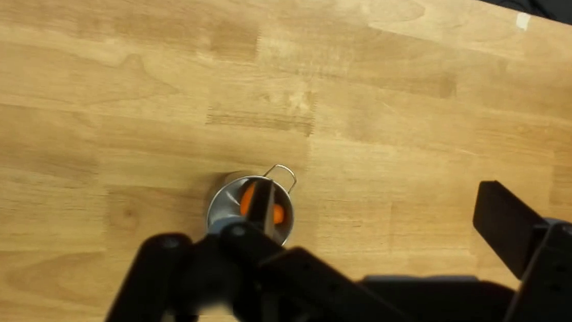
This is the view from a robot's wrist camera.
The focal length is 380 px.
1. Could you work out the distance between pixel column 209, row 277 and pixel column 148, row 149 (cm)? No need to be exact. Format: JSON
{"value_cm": 36}
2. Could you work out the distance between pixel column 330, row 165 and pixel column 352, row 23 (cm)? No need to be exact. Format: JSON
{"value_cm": 19}
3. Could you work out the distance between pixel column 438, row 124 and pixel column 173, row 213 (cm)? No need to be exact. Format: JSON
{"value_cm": 38}
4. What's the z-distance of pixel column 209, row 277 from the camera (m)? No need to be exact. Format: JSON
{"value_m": 0.11}
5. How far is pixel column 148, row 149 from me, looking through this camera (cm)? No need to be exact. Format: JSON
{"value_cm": 45}
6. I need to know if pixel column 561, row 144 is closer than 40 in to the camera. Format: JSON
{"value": true}
